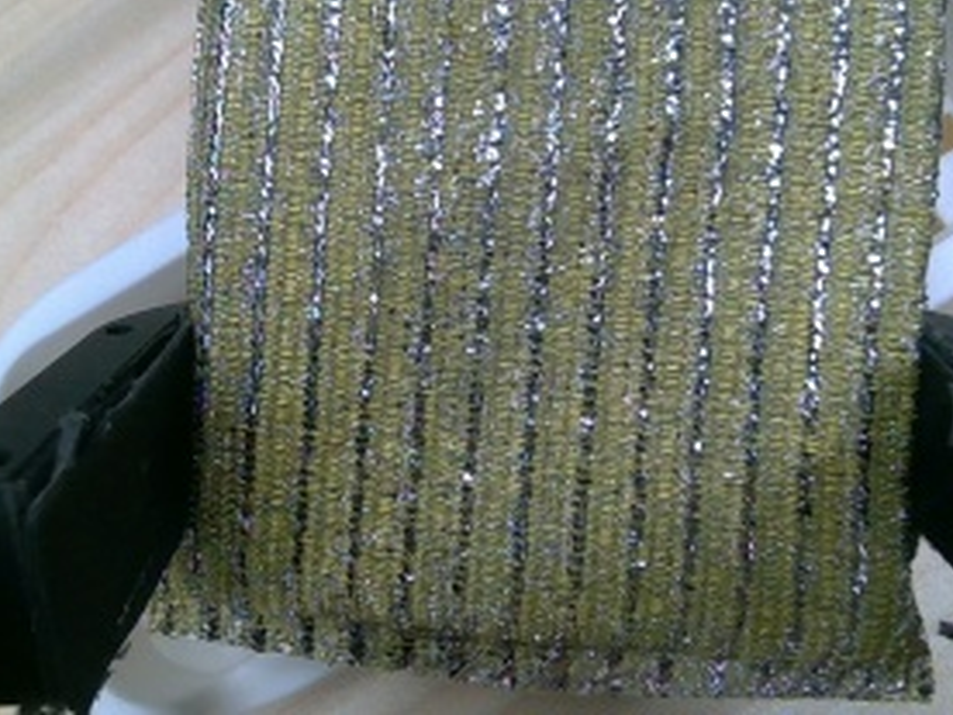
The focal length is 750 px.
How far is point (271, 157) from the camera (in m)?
0.08
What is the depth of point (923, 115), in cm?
7.5
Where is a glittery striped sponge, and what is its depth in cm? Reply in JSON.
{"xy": [561, 170], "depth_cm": 7.7}
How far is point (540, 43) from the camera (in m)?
0.08
